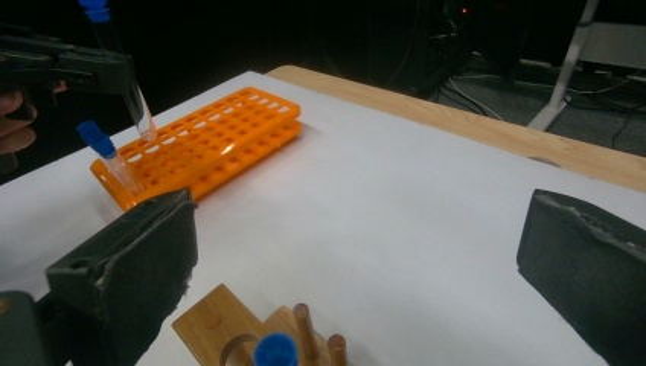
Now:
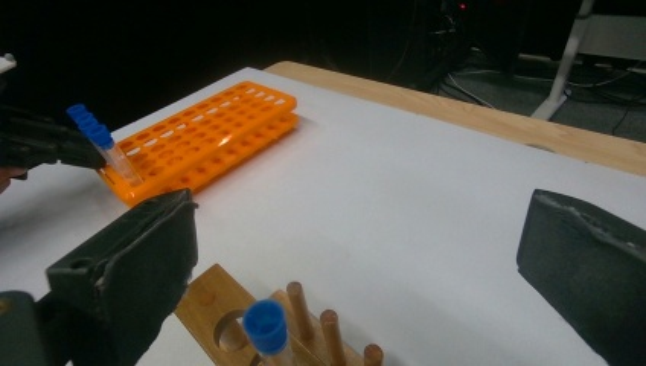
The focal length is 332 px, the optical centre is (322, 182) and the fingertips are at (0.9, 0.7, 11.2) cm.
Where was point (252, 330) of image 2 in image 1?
[261, 363]
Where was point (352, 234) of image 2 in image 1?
[357, 247]
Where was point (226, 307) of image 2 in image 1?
[232, 331]
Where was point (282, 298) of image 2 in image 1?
[286, 314]
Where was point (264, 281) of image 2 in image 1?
[267, 296]
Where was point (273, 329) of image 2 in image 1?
[285, 363]
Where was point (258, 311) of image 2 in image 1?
[269, 345]
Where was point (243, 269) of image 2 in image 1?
[246, 283]
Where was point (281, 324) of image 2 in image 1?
[293, 359]
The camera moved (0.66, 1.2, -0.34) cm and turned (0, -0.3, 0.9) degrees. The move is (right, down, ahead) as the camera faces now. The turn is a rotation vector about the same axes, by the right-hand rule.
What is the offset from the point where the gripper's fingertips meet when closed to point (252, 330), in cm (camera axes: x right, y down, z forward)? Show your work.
In image 1: (261, 363)
Lens distortion: small
Corrected for the turn = (261, 363) rotated by (0, 0.3, -0.9) degrees = (266, 364)
Disparity in y = 364 - 330 = 34 px
Pixels from centre = 364 - 182 = 182 px
Depth = (focal length × move down - pixels from centre × move ahead) / disparity = (332 × 1.2 - 182 × (-0.34)) / 34 = (398.4 - (-61.88)) / 34 = 460.28 / 34 = 13.5 cm
Right of the camera = (x - centre x) × depth / focal length = (252 - 322) × 13.5 / 332 = -2.8 cm
Down from the camera = (y - centre y) × depth / focal length = (330 - 182) × 13.5 / 332 = 6.0 cm
From the fingertips = (right, down, depth) - fingertips = (-2.8, 6.0, 13.5) - (0.9, 0.7, 11.2) = (-3.7, 5.3, 2.3) cm
Between the fingers? no
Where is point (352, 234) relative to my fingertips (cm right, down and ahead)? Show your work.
In image 1: (357, 247)
Lens distortion: small, but the point shifts too little to triangulate reliably
Depth ≈ 31.7 cm
Right of the camera = (x - centre x) × depth / focal length = (352 - 322) × 31.7 / 332 = 2.9 cm
Down from the camera = (y - centre y) × depth / focal length = (234 - 182) × 31.7 / 332 = 5.0 cm
From the fingertips = (right, down, depth) - fingertips = (2.9, 5.0, 31.7) - (0.9, 0.7, 11.2) = (2.0, 4.3, 20.5) cm
Between the fingers? no
